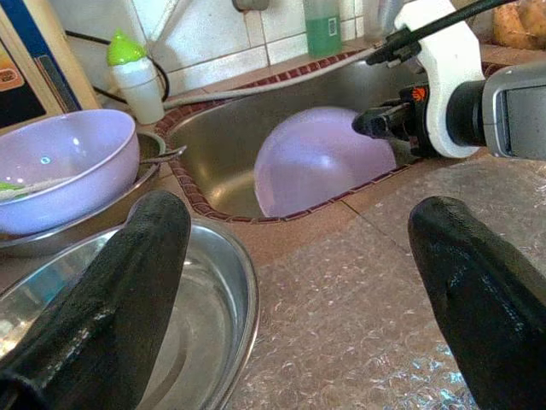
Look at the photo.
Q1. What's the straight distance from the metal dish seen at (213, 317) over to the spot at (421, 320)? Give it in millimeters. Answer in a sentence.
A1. I'd say 109 mm.

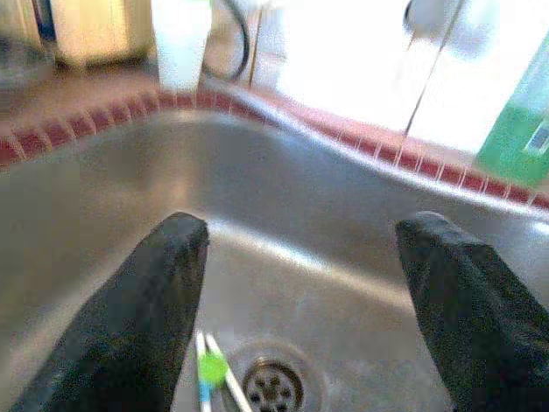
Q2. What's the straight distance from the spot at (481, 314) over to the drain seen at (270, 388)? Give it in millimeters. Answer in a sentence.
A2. I'd say 261 mm.

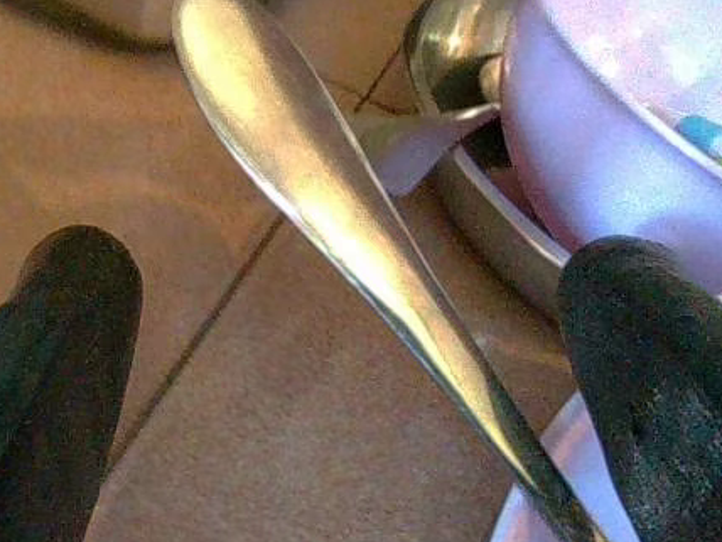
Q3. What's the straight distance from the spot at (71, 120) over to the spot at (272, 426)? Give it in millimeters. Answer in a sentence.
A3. I'd say 100 mm.

